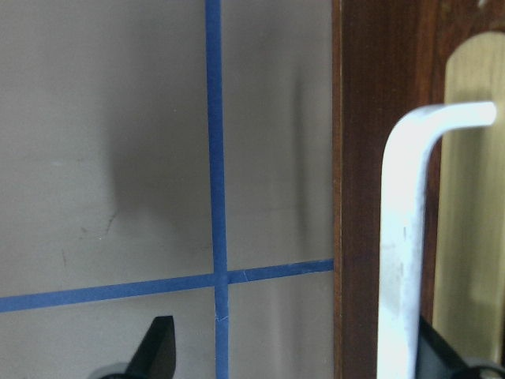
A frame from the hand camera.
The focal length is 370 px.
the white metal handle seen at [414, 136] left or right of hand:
Right
